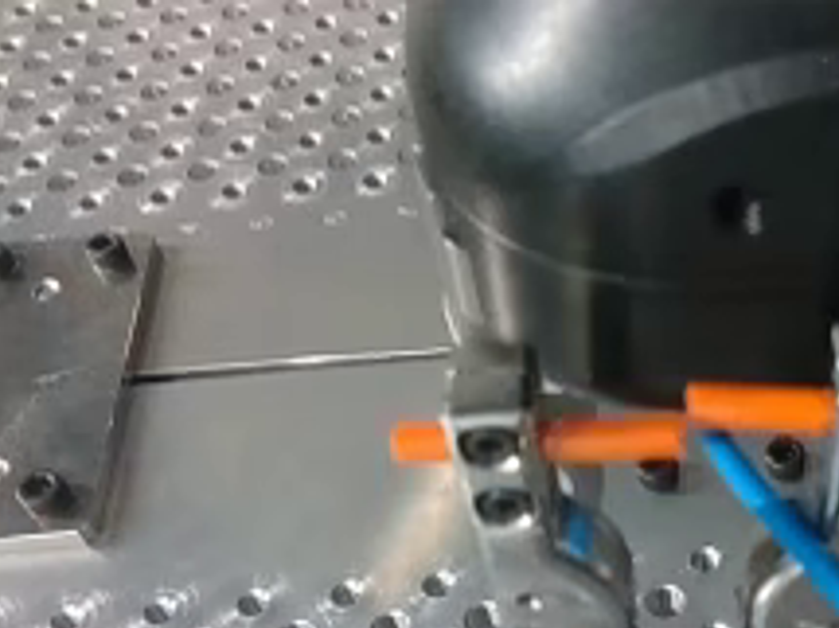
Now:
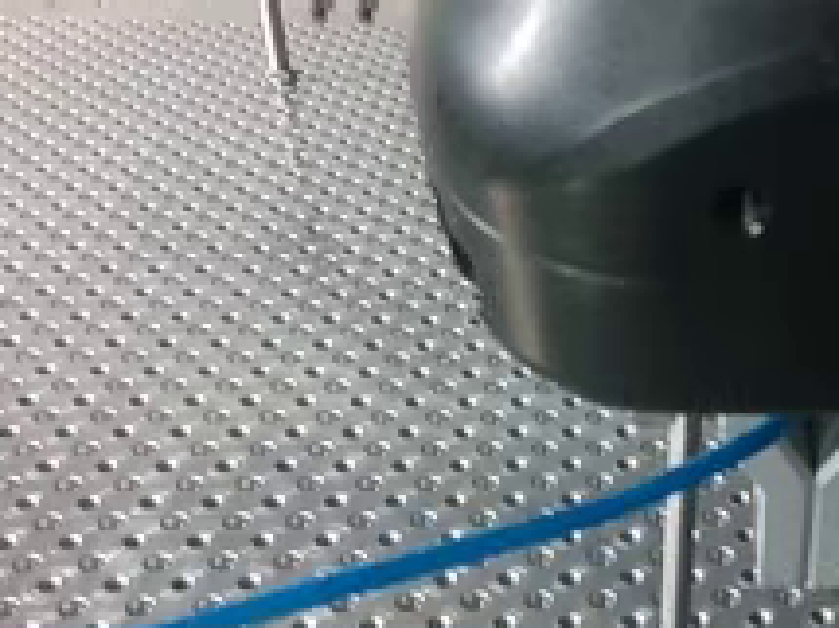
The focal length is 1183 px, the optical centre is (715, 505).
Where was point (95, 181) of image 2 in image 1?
out of view
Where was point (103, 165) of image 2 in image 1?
out of view
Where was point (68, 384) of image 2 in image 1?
out of view
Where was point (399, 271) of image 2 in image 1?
out of view
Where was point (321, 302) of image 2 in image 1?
out of view
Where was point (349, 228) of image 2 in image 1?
out of view
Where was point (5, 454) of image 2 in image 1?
out of view
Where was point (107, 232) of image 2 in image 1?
out of view
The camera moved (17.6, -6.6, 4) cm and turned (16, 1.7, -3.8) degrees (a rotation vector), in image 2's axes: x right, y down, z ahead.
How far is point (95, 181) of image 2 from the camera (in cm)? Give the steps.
In image 1: out of view, so can't triangulate
Depth ≈ 58.0 cm
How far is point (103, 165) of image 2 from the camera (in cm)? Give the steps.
In image 1: out of view, so can't triangulate
Depth ≈ 59.6 cm
